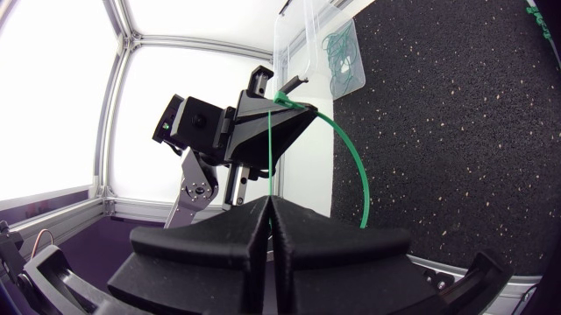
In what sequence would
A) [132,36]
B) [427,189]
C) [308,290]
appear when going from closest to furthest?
[308,290]
[427,189]
[132,36]

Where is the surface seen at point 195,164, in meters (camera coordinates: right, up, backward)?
(-0.110, -0.023, -0.269)

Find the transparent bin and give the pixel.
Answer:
(298, 44)

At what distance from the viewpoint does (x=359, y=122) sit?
1.448 ft

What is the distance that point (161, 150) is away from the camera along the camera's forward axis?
0.711m

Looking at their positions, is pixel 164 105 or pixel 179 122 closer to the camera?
pixel 179 122

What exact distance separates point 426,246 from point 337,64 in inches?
16.75

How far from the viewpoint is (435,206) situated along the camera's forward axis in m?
0.241

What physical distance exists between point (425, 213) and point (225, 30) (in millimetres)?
901

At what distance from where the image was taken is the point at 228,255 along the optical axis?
37 mm

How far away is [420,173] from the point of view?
11.08 inches

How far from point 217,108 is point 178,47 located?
783mm

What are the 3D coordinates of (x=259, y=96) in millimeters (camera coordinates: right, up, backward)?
(-13, 49, -189)

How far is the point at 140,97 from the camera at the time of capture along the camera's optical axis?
0.688 meters

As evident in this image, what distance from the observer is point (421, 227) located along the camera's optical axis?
0.259m

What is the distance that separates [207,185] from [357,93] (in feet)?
1.318

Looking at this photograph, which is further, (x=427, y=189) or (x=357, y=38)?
(x=357, y=38)

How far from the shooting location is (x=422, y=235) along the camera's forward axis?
25.2 cm
